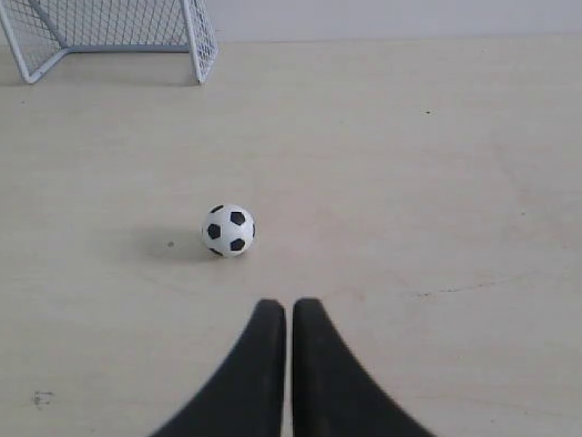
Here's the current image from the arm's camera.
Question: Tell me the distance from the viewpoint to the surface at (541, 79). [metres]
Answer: Roughly 0.545 m.

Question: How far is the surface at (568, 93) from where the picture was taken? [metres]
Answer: Roughly 0.521 m.

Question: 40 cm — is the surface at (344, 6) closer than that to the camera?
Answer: No.

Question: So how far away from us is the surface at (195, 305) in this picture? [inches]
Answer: Roughly 13.8 in.

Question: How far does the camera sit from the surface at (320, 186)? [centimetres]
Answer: Roughly 43.4 cm.

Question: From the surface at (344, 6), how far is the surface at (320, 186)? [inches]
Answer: Roughly 11.4 in.

